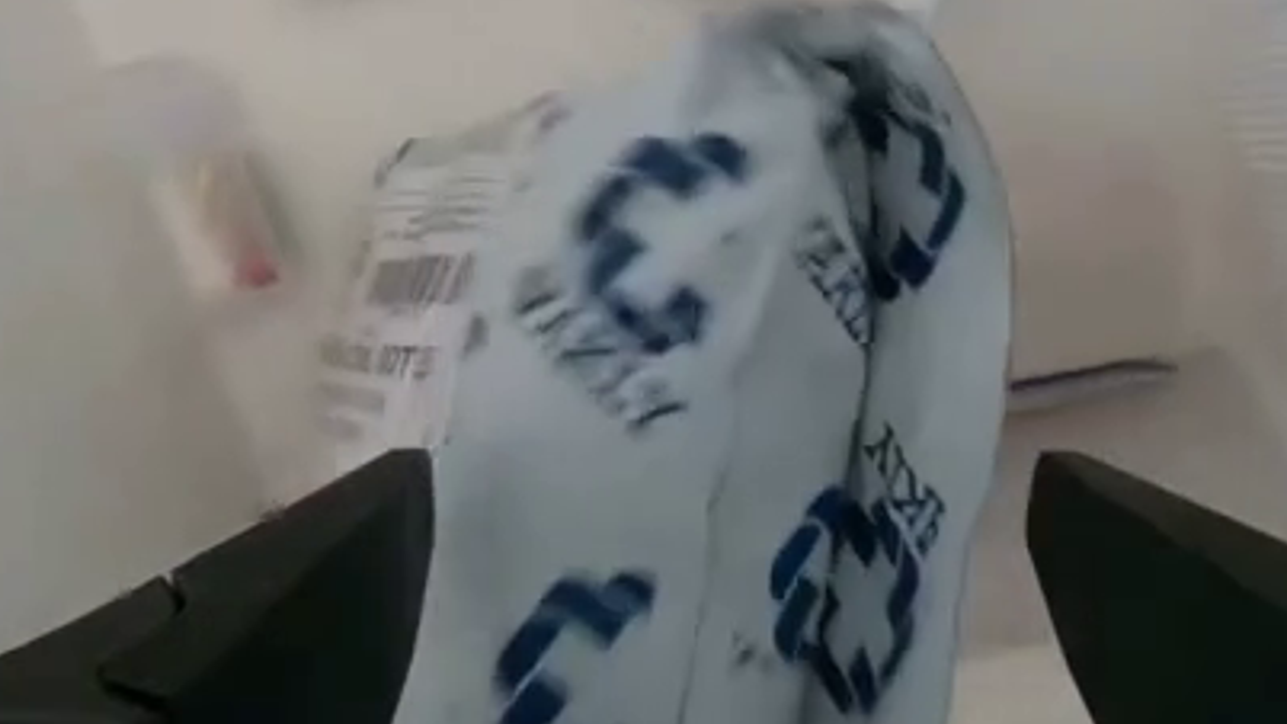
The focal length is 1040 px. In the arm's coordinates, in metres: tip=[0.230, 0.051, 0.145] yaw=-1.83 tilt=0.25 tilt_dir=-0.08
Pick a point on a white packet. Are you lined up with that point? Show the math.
White packet: at (529, 434)
Where the gripper would land: (697, 494)
Error right in the image ≈ -0.018 m
Error up in the image ≈ 0.006 m
Image right, in the arm's axes = (cos(yaw), sin(yaw)) = (cos(-1.83), sin(-1.83)) = (-0.256, -0.967)
Image up, in the arm's axes = (-sin(yaw), cos(yaw)) = (0.967, -0.256)
Move = error right × image right + error up × image up = -0.018 × (-0.256, -0.967) + 0.006 × (0.967, -0.256) = (0.010, 0.016) m
New position = tip + move = (0.230, 0.051) + (0.010, 0.016) = (0.240, 0.067) m
Distance to move = √(0.010² + 0.016²) = 0.019 m
Lined up (within 0.02 m)? 0.019 < 0.02, so yes
